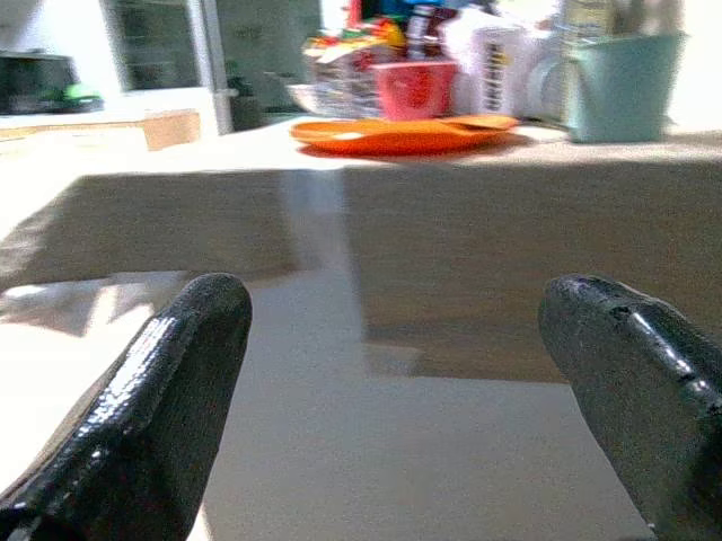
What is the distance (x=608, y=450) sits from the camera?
82mm

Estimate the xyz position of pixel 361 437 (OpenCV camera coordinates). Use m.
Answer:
(0.002, 0.169, 0.449)

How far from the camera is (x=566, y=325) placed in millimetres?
92

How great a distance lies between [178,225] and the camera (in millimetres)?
363

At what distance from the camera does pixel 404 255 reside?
0.350m

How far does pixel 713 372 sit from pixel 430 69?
60.7 cm

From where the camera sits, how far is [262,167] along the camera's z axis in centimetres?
34.2

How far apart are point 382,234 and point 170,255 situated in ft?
0.574

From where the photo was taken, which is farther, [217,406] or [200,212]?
[200,212]

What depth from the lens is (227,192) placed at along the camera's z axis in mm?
348

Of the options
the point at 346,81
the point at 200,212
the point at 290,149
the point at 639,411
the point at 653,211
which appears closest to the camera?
the point at 639,411

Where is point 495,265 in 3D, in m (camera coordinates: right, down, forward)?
(0.102, 0.000, 0.341)

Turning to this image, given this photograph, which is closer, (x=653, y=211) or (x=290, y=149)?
(x=653, y=211)

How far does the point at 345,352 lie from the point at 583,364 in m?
0.330

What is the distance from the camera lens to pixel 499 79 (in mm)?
575

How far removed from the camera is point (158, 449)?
0.060 metres

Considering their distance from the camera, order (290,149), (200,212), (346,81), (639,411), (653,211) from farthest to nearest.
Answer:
(346,81)
(290,149)
(200,212)
(653,211)
(639,411)

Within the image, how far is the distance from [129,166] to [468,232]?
27.5 centimetres

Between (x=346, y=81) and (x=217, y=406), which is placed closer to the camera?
(x=217, y=406)

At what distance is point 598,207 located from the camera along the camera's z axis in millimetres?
312

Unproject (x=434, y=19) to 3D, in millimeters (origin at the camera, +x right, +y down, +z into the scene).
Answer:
(116, -380, 701)

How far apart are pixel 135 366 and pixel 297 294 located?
0.326 metres

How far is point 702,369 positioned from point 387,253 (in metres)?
0.292
